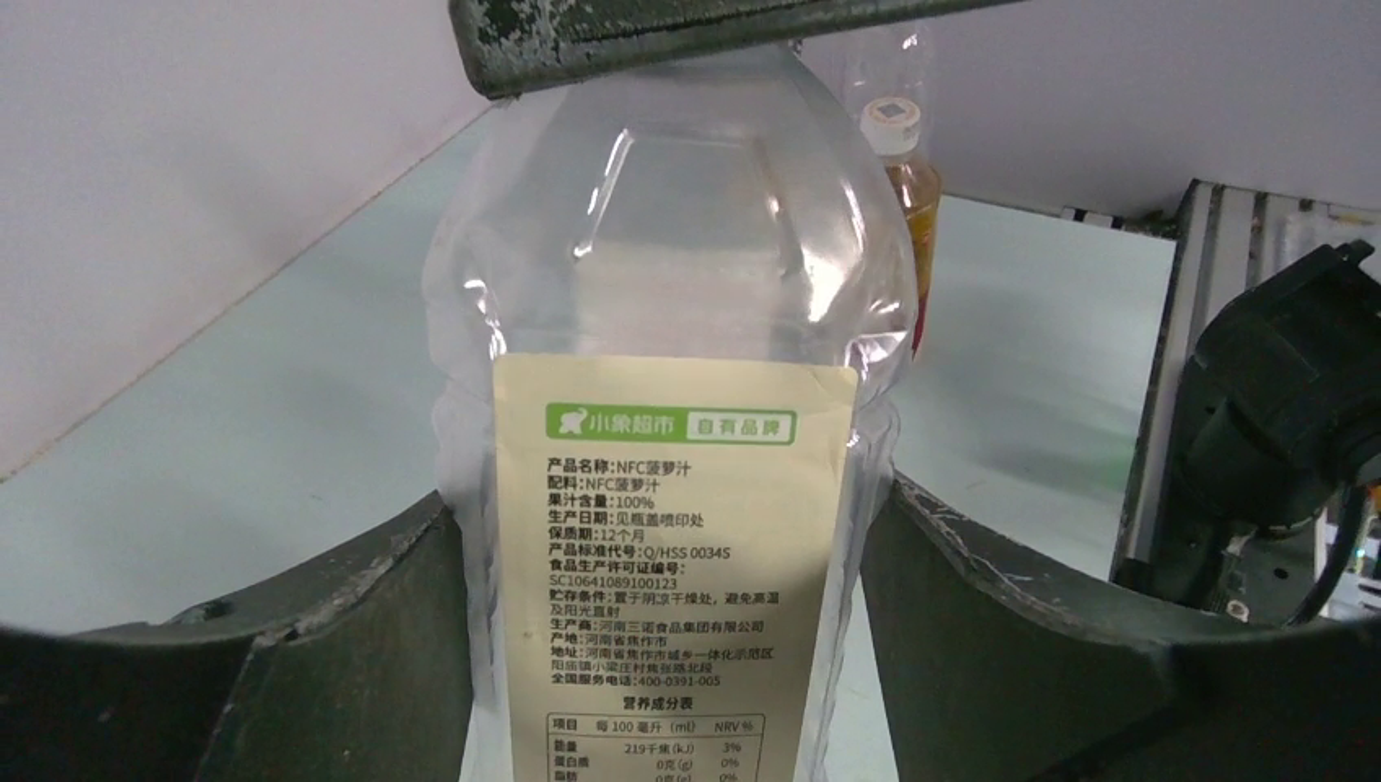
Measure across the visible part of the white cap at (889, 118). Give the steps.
Physical size ≈ 3.1 cm
Opposite edges: (889, 96), (889, 155)
Size in pixels = 155 - 96 = 59 px
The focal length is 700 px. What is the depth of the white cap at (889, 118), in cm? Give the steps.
Distance from the camera = focal length * physical size / size in pixels = 700 * 3.1 / 59 = 36.8 cm
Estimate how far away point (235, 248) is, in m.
0.625
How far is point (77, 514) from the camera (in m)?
0.485
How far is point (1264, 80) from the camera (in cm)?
51.2
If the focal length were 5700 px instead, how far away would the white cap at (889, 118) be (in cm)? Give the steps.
Distance from the camera = focal length * physical size / size in pixels = 5700 * 3.1 / 59 = 299.5 cm
